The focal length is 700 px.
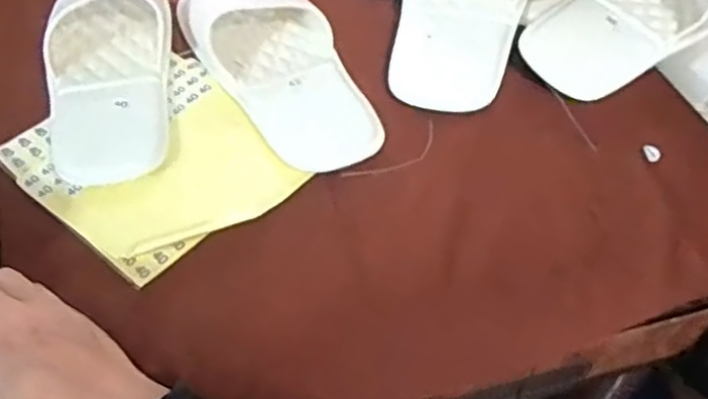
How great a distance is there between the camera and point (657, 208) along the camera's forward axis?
0.46 m

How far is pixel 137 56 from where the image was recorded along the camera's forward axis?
53.7 centimetres

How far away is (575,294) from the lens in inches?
16.74

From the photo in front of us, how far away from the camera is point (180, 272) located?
1.384 ft

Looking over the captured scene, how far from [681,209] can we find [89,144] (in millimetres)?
393

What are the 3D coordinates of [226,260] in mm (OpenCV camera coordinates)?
(-80, 38, 424)

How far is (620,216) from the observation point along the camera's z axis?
454mm

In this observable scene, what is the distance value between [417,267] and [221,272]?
0.12 m

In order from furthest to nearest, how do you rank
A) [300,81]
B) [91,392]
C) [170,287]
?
[300,81] → [170,287] → [91,392]

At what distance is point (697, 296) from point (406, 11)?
296 millimetres

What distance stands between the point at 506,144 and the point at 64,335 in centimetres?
30.8

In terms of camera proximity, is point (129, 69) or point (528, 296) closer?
point (528, 296)

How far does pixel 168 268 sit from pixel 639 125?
335 millimetres

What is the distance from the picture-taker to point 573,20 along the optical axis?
558mm

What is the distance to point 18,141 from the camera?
1.583ft

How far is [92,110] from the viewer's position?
1.595 feet

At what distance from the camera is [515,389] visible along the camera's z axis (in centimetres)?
49.6

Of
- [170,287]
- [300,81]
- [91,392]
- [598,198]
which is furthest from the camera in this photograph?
[300,81]

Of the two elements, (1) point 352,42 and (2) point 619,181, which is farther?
(1) point 352,42

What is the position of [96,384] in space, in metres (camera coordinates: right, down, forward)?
(-0.126, 0.090, 0.326)

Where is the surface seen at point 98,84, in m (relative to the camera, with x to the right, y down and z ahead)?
(-0.190, -0.085, 0.507)

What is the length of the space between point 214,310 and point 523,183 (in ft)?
0.71

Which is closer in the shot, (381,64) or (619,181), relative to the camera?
(619,181)
